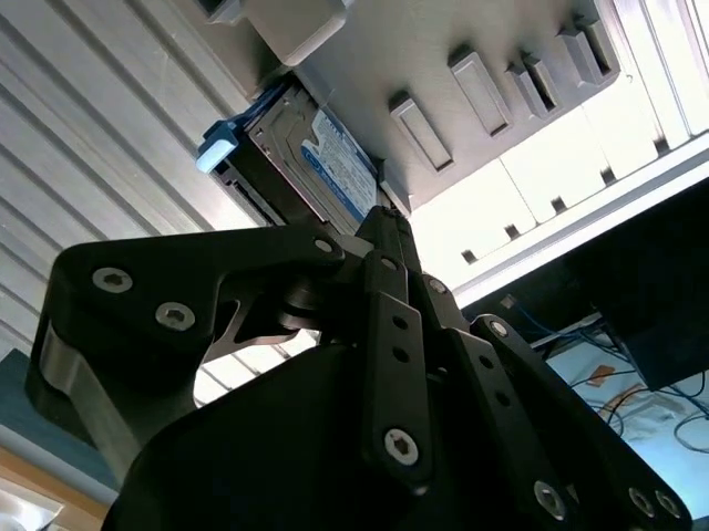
What depth would a depth sensor at the camera report for pixel <370, 243>? Reply in plain English. Estimated at 5.4 inches.
Answer this for the image: pixel <268, 54> closer to the camera than pixel <620, 238>? Answer yes or no. Yes.
How far do you reckon pixel <268, 54> is from pixel <370, 243>? Reply in plain English. Looks like 8.0 inches.
Find the depth of pixel <659, 84>. Reply in plain English. I'd say 11.5 inches.
what is distance of pixel <49, 59> to the camera
Reply in plain English. Around 11.6 inches.
Please estimate how far pixel <620, 238> lies from pixel <49, 59>. Reply in plain English. Just about 53.1 inches.
I need to know which is nearer the camera, pixel <582, 379> or pixel <425, 228>. Reply in plain English. It looks like pixel <425, 228> is nearer.
